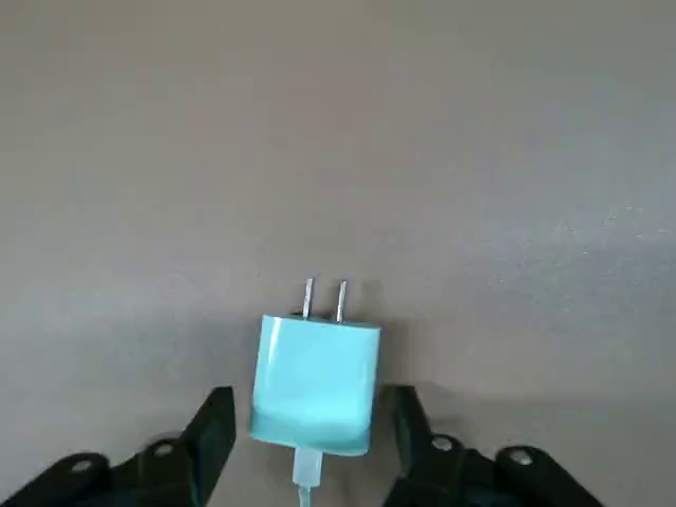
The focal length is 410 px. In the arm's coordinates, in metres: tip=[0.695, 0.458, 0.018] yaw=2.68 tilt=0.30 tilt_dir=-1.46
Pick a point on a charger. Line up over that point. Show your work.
Charger: at (315, 387)
Going straight down, the gripper lands at: (316, 398)
Error right in the picture ~ 0.004 m
Error up in the picture ~ 0.008 m
Picture right, in the arm's axes = (cos(yaw), sin(yaw)) = (cos(2.68), sin(2.68)) = (-0.895, 0.445)
Picture up, in the arm's axes = (-sin(yaw), cos(yaw)) = (-0.445, -0.895)
Move = error right * picture right + error up * picture up = 0.004 * (-0.895, 0.445) + 0.008 * (-0.445, -0.895) = (-0.007, -0.005) m
Goal = tip + move = (0.695, 0.458) + (-0.007, -0.005) = (0.688, 0.453) m
Length of the move = sqrt((-0.007)**2 + (-0.005)**2) = 0.009 m
Lined up to begin with (within 0.02 m)? 0.009 < 0.02, so yes
